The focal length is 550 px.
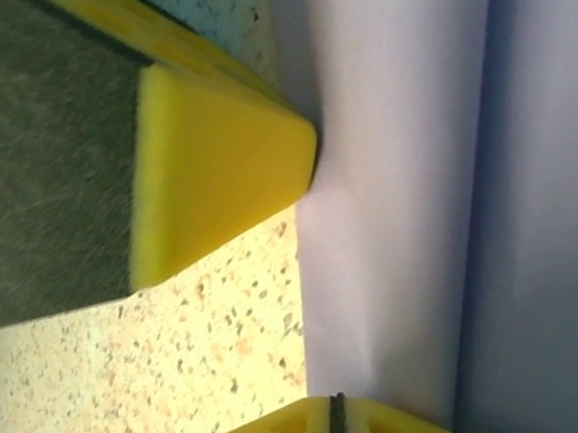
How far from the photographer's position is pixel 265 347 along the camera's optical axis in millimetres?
123

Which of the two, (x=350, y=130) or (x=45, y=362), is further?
(x=45, y=362)

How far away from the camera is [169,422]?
0.156 m

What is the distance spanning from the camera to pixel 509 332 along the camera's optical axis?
0.263ft

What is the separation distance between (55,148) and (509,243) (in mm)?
64

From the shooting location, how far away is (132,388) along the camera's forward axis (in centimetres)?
17.2

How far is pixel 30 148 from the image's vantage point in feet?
0.239

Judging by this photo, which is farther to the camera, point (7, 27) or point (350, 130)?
point (350, 130)

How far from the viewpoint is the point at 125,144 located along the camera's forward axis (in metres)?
0.075

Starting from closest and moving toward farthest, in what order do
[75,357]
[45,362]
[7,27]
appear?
[7,27]
[75,357]
[45,362]

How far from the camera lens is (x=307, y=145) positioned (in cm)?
10.1

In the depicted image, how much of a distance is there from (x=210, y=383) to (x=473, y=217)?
0.278 feet

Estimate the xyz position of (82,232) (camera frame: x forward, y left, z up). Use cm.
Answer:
(8.0, 2.9, -0.2)

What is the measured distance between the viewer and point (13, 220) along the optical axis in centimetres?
7.7

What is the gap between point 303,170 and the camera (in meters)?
0.102

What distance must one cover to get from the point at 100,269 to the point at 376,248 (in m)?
0.044

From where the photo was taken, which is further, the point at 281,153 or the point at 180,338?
the point at 180,338

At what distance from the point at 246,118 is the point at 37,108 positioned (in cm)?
2.9

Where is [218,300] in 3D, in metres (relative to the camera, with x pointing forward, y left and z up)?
(0.135, 0.017, -0.020)

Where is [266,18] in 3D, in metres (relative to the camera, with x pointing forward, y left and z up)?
(0.117, 0.005, 0.042)

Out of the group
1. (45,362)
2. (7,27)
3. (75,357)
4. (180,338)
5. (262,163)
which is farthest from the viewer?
(45,362)

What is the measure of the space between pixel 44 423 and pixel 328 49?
0.208 m
